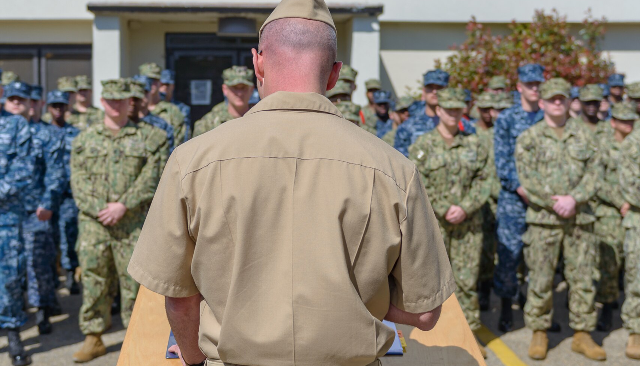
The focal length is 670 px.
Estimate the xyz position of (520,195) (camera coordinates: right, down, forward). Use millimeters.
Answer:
(1827, 113, 6147)

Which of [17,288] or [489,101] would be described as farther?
[489,101]

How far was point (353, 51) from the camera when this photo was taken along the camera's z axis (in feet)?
37.2

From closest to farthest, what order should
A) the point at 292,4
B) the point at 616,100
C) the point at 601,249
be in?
the point at 292,4 < the point at 601,249 < the point at 616,100

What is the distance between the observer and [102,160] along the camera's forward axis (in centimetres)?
531

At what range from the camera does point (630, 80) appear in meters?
12.6

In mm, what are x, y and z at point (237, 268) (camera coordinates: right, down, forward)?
(-206, 213, 1686)

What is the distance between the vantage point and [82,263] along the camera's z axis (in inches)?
205

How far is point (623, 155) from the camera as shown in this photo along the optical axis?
5578mm

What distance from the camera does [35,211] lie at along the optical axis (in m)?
6.45

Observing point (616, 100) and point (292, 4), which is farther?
point (616, 100)

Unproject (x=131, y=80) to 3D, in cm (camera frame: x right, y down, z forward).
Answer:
(-161, -88, 575)

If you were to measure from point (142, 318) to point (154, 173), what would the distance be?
9.04 ft

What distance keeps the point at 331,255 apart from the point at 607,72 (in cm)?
1079

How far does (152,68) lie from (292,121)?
7431 millimetres

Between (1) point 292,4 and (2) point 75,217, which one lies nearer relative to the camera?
(1) point 292,4

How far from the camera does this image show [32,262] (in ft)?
20.9

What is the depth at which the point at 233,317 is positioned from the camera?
173 centimetres

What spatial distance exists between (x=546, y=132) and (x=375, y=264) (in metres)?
4.17

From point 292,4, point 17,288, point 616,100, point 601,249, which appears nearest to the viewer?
point 292,4

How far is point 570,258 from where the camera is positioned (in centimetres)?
547

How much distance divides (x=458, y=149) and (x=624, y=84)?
655cm

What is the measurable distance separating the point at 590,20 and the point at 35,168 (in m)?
10.1
